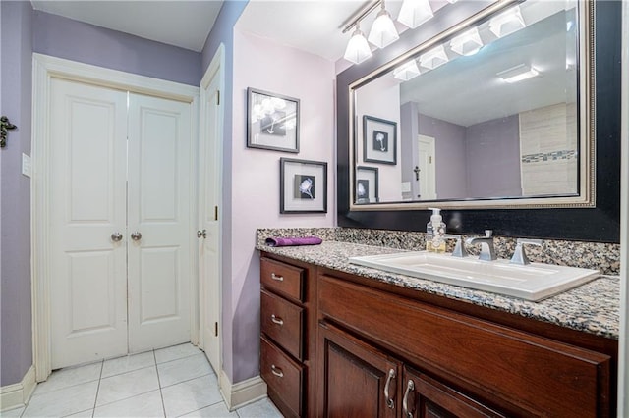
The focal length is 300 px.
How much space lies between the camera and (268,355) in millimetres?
1539

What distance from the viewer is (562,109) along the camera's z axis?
0.98 meters

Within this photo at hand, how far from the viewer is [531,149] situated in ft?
3.50

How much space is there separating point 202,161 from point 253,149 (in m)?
0.78

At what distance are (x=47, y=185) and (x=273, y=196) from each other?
5.00 ft

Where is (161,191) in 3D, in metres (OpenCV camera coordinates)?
(-1.19, -0.13, 2.30)

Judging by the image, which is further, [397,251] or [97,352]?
[97,352]

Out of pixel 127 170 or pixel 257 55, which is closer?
pixel 257 55

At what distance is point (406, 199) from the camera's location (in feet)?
5.06

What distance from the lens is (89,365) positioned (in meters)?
2.04

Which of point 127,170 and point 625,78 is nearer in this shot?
point 625,78

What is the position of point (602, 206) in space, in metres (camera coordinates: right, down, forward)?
(0.85, -0.01, 0.87)

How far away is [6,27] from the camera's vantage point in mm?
1601

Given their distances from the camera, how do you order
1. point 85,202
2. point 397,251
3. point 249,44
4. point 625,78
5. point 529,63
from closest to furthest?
point 625,78 → point 529,63 → point 397,251 → point 249,44 → point 85,202

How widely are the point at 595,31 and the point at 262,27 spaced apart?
1.42m

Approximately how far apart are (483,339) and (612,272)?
1.79 ft

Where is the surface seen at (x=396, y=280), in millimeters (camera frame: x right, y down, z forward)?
(227, 197, 815)

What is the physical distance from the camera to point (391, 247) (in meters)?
1.56

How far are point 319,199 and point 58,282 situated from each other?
6.06 feet

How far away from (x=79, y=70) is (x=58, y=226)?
1.06 meters

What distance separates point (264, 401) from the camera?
165 centimetres

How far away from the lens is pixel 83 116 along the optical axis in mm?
2076

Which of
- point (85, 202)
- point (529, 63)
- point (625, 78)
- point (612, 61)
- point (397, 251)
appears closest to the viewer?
point (625, 78)
